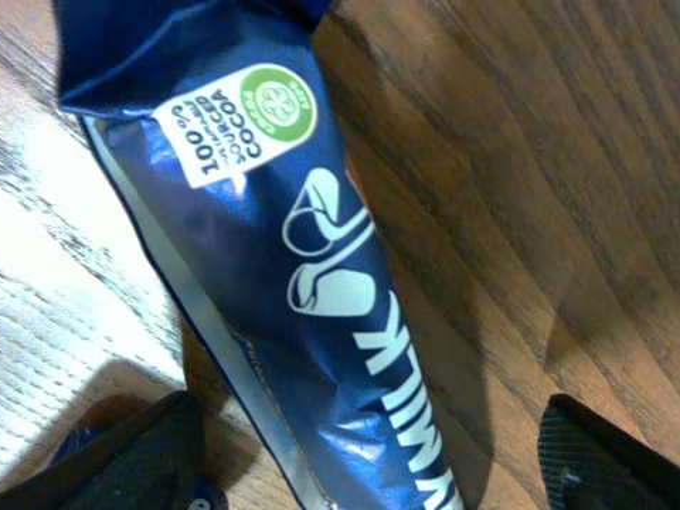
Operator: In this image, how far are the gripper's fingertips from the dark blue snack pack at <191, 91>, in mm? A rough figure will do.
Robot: 71
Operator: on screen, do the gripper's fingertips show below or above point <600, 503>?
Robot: above
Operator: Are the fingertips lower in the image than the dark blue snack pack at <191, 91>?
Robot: yes
